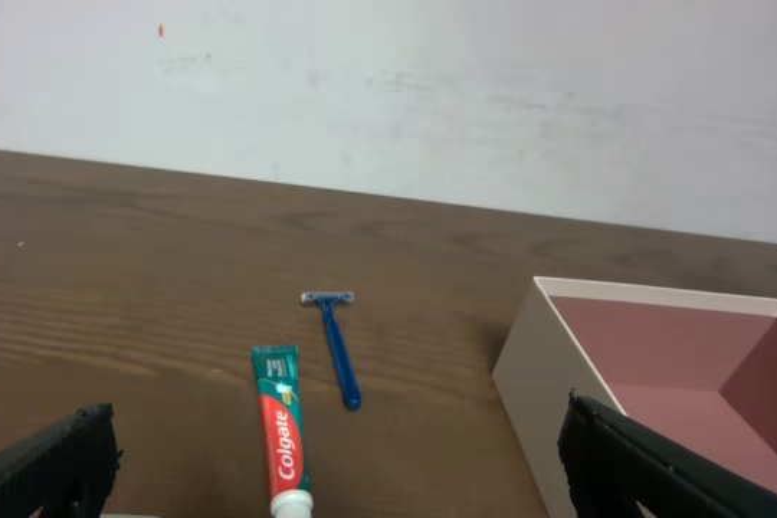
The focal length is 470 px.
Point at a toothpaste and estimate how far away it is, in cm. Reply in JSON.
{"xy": [274, 359], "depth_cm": 32.6}
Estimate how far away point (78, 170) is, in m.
0.58
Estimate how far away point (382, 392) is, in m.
0.33
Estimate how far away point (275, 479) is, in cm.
24.4
